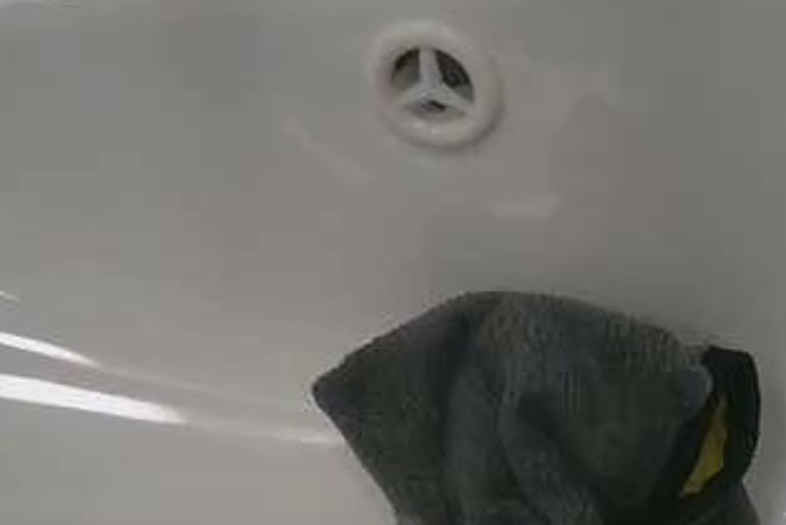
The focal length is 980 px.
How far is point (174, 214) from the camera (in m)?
0.24
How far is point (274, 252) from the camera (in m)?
0.24
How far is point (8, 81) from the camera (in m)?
0.23
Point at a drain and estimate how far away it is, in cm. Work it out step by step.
Pixel: (435, 86)
Edge pixels: (434, 23), (434, 146)
Size in pixels = 146 - 23 = 123 px
Real size ≈ 2.6 cm
Depth = focal length * real size / size in pixels = 980 * 2.6 / 123 = 20.7 cm
